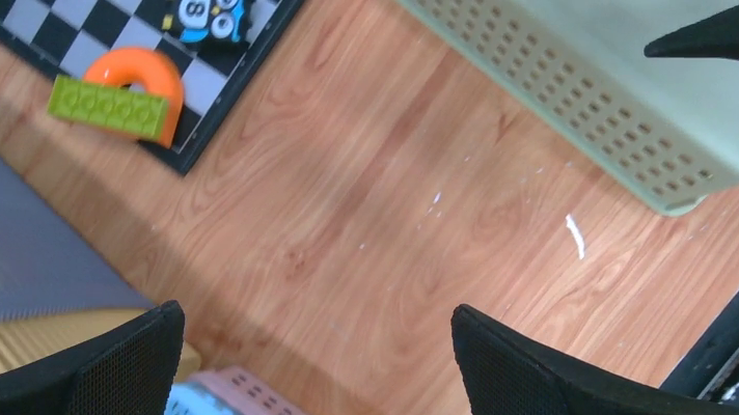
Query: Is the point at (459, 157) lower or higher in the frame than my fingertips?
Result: Higher.
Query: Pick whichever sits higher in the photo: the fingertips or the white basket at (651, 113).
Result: The white basket at (651, 113).
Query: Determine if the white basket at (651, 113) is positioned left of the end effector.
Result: No.
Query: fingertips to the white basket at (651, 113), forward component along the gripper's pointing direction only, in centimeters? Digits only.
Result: 15.2
